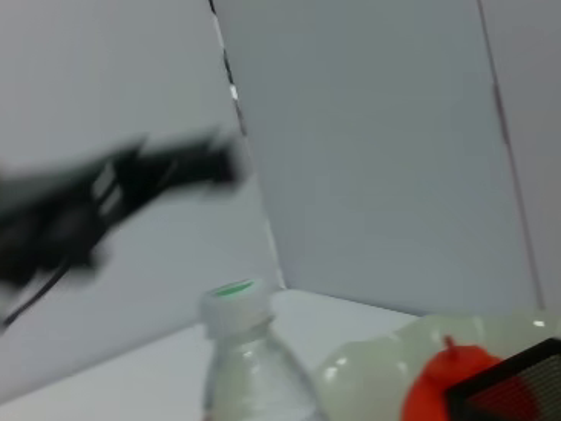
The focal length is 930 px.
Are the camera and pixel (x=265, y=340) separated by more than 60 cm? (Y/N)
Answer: N.
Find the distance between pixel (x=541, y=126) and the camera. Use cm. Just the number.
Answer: 66.1
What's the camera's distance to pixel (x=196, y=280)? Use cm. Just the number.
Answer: 102.9
